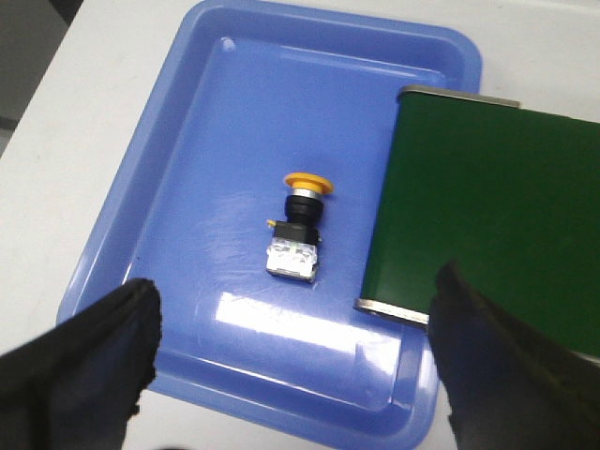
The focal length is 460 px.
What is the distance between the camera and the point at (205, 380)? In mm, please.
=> 310
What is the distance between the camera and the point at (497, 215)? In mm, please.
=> 287
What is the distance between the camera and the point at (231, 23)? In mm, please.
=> 429
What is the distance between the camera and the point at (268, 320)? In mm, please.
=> 341
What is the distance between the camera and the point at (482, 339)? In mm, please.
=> 91
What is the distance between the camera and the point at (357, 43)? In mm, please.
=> 404
